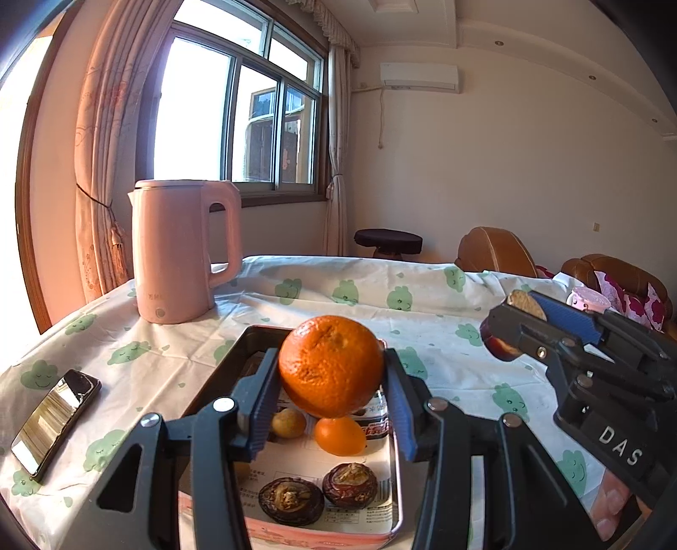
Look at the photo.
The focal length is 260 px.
greater camera distance (the round orange mandarin seen at [331, 365], the small tan round fruit seen at [289, 423]): small tan round fruit
nearest pick (the tall pink plastic kettle seen at [182, 250], the dark round stool seen at [388, 241]): tall pink plastic kettle
true distance the tall pink plastic kettle seen at [182, 250] to the small tan round fruit seen at [289, 423] (cm): 28
the surface at [223, 82] distance from viewpoint (cm): 106
camera depth of the shallow rectangular metal tray seen at [396, 474] (cm): 12
the shallow rectangular metal tray seen at [396, 474] to the dark round stool seen at [388, 241] straight line (cm): 203
sensor-to-surface at [129, 331] distance (cm): 30
